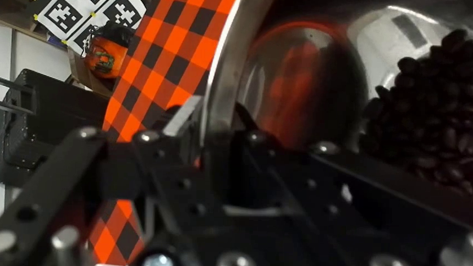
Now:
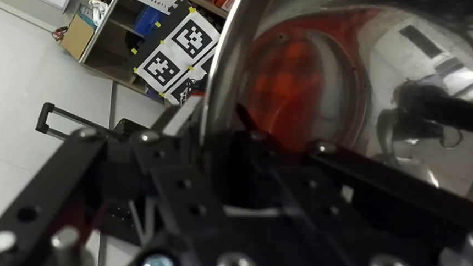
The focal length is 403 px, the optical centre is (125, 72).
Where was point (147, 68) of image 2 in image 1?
[48, 15]
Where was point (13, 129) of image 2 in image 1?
out of view
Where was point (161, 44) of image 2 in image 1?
out of view
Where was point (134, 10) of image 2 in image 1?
out of view
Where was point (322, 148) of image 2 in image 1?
on the gripper
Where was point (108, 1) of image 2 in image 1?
out of view
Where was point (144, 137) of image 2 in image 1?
on the gripper
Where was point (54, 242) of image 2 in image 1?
on the gripper
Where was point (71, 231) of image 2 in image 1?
on the gripper
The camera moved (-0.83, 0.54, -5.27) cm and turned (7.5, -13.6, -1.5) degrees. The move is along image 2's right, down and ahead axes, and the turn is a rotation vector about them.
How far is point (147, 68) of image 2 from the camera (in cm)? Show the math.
Same point in image 1: (48, 15)
Lens distortion: small
Without the rotation = (48, 15) rotated by (-7.5, 13.6, 1.5) degrees = (146, 68)
Parallax in x = 146 - 147 = -1 px, too small to triangulate
Depth: about 164.2 cm
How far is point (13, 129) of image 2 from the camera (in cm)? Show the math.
Same point in image 1: out of view, so can't triangulate
Depth: about 252.0 cm
